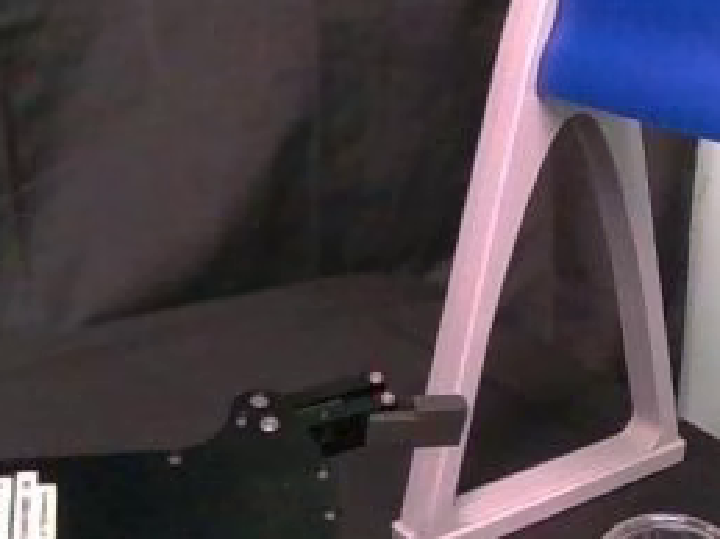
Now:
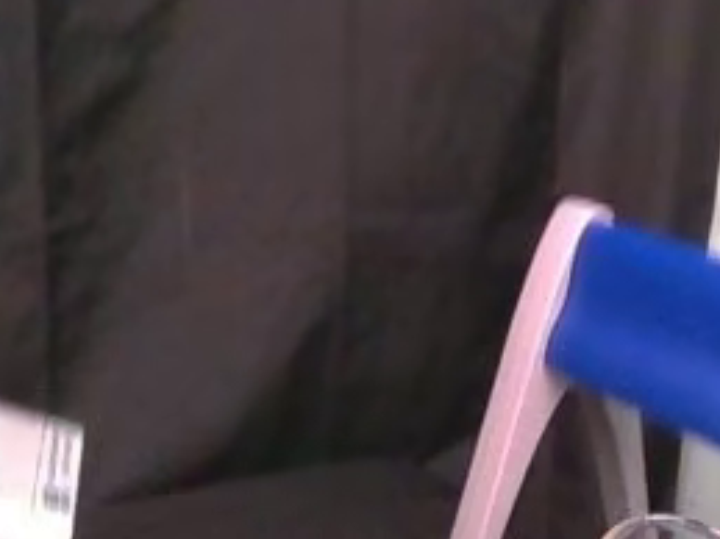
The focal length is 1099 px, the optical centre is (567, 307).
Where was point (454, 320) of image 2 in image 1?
[442, 121]
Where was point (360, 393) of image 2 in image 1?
[347, 202]
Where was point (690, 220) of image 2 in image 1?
hidden
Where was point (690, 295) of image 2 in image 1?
out of view
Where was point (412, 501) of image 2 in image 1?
[410, 308]
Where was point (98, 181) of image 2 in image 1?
out of view
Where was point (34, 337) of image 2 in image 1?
out of view
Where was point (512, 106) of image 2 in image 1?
out of view
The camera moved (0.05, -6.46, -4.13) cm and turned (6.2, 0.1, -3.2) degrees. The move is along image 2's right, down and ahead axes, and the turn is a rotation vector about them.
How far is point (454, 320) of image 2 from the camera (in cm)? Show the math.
In image 1: (442, 121)
Lens distortion: small
Corrected for the turn = (442, 121) rotated by (-6.2, -0.1, 3.2) degrees = (449, 235)
Parallax in y = 235 − 320 = -85 px
Pixels from centre = 235 − 307 = -72 px
Depth = (focal length × move down − pixels from centre × move ahead) ÷ parallax = (1099 × (-6.46) − (-72) × (-4.13)) ÷ (-85) = (-7099.54 − 297.36) ÷ (-85) = -7396.9 ÷ (-85) = 87.0 cm
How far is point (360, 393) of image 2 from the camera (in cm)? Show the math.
In image 1: (347, 202)
Lens distortion: small
Corrected for the turn = (347, 202) rotated by (-6.2, -0.1, 3.2) degrees = (349, 309)
Parallax in y = 309 − 393 = -84 px
Pixels from centre = 309 − 307 = 2 px
Depth = (focal length × move down − pixels from centre × move ahead) ÷ parallax = (1099 × (-6.46) − 2 × (-4.13)) ÷ (-84) = (-7099.54 − (-8.26)) ÷ (-84) = -7091.28 ÷ (-84) = 84.4 cm
